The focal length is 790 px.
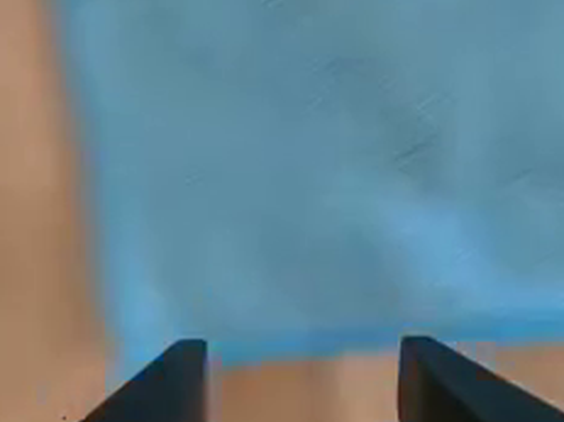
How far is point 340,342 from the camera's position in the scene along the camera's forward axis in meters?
0.165

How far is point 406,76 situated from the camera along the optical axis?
156 millimetres

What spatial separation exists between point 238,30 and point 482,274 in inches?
2.69

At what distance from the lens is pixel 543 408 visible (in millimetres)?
83

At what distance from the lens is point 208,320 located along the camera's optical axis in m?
0.170

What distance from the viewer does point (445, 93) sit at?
15.5 centimetres

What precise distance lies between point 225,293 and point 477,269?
5.1 cm

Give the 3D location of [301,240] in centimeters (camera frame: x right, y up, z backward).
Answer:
(0.4, -0.6, -16.4)

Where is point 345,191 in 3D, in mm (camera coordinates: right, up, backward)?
(12, 4, -161)

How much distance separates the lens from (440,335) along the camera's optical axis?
16.2cm

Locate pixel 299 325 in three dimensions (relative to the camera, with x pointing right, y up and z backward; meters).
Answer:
(0.003, -0.024, -0.166)

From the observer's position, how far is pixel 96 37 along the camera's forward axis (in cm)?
16.5

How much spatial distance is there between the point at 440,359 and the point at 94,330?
0.099m

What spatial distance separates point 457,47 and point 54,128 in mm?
84

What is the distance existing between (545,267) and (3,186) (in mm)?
115

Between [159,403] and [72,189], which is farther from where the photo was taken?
[72,189]

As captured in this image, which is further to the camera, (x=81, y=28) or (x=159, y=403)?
(x=81, y=28)

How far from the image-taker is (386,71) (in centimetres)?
15.6

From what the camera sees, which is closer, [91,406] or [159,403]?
[159,403]

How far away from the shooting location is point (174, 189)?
0.167 m

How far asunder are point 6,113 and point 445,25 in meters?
0.094
